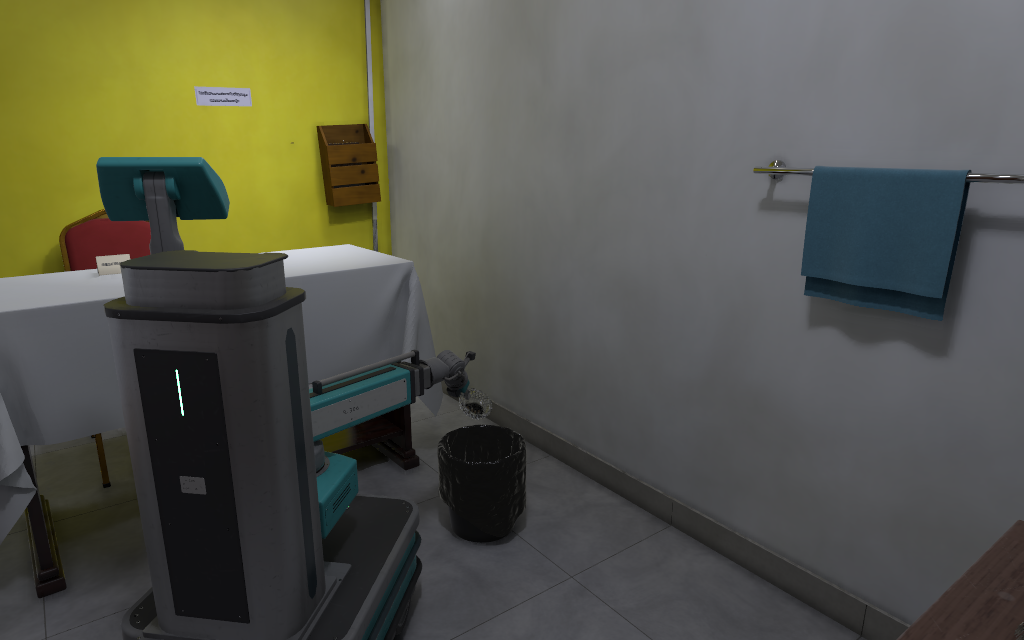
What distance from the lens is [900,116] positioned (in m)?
1.353

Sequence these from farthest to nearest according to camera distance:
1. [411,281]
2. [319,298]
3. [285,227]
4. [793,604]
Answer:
[285,227]
[411,281]
[319,298]
[793,604]

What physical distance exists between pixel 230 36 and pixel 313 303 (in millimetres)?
1465

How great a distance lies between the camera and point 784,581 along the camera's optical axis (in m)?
1.749

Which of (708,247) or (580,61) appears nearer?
(708,247)

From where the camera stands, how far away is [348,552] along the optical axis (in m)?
1.475

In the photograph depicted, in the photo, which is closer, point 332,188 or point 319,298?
point 319,298

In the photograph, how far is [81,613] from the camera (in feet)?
5.447

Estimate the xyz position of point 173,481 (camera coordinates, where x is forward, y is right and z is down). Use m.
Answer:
(1.105, -0.586, 0.280)

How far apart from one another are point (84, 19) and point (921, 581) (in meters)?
3.234

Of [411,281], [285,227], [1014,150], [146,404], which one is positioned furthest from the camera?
[285,227]

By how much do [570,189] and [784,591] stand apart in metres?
1.391

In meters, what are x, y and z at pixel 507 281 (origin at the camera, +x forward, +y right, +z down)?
(2.588, -0.018, -0.156)

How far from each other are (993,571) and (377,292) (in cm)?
183.6

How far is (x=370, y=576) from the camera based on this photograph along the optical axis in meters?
1.393

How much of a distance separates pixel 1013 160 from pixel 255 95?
2.730 m

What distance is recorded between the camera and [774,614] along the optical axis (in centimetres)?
166.7

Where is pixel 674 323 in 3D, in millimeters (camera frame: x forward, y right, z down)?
(1929, 491, 11)

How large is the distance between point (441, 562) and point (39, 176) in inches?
83.00

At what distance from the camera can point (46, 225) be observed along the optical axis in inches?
97.60

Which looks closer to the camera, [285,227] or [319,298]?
[319,298]

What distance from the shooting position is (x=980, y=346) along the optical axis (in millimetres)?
1301

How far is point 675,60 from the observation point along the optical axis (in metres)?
1.782
